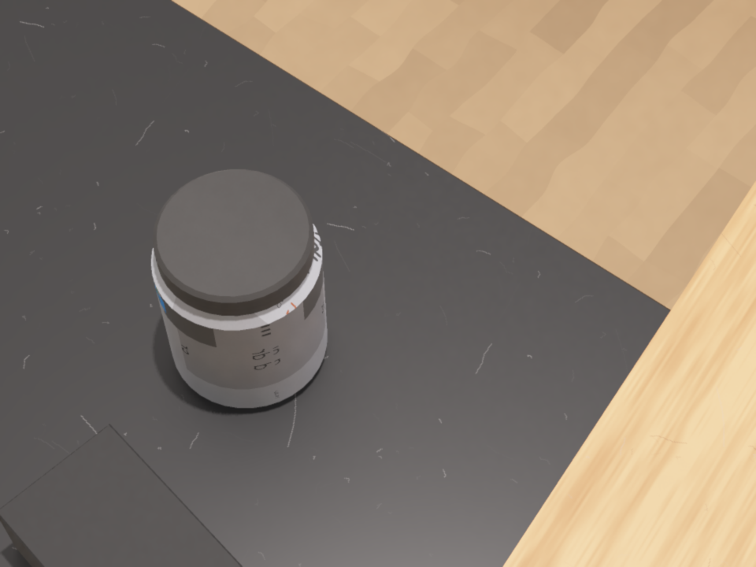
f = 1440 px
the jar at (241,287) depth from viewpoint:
612 millimeters.
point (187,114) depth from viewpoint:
789 millimeters.
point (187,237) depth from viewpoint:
625 millimeters.
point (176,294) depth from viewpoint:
622 millimeters.
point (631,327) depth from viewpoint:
717 millimeters.
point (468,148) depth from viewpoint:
1729 millimeters.
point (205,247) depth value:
622 millimeters.
